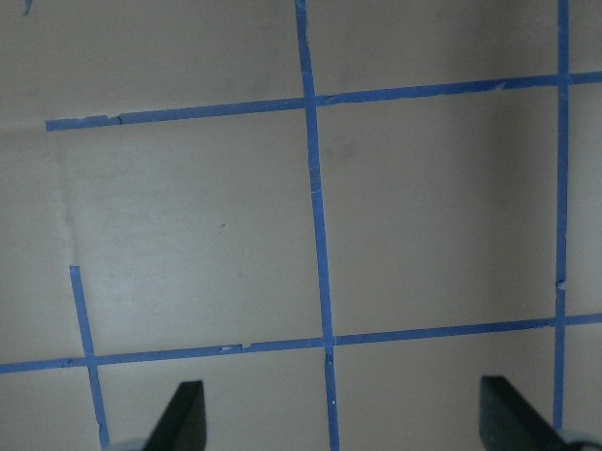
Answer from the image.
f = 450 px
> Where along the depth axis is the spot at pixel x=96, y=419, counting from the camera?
Depth: 48.2 cm.
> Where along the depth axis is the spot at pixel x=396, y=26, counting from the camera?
Depth: 41.1 cm.
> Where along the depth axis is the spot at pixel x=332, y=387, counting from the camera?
Depth: 47.4 cm.
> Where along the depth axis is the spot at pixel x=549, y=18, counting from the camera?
Depth: 40.8 cm.
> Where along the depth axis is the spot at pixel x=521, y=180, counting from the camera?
Depth: 43.5 cm.
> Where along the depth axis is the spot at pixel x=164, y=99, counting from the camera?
Depth: 42.3 cm.
